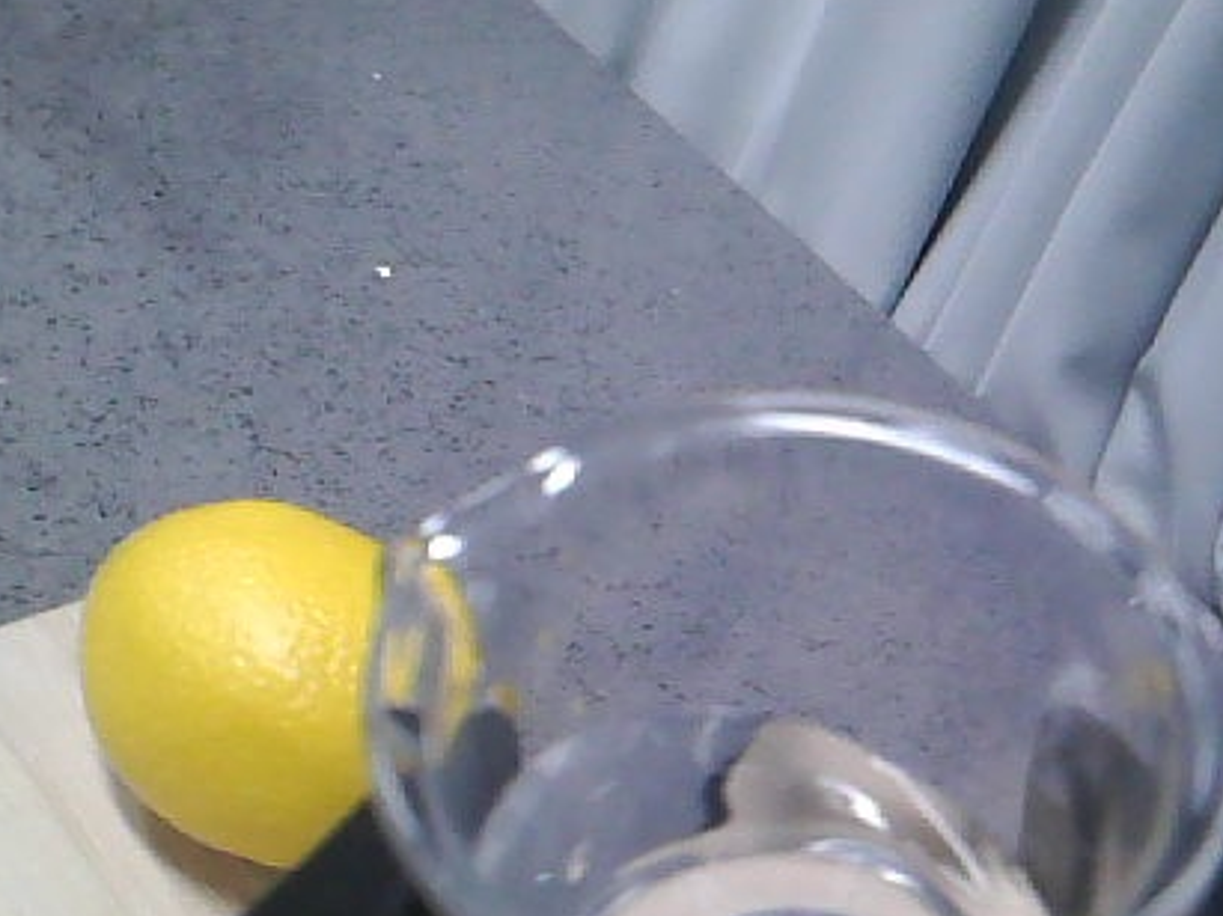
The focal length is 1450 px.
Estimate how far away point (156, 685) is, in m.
0.274
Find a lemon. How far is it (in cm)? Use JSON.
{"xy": [230, 614], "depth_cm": 27.7}
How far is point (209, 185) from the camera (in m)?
0.513
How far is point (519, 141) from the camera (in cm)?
63.3
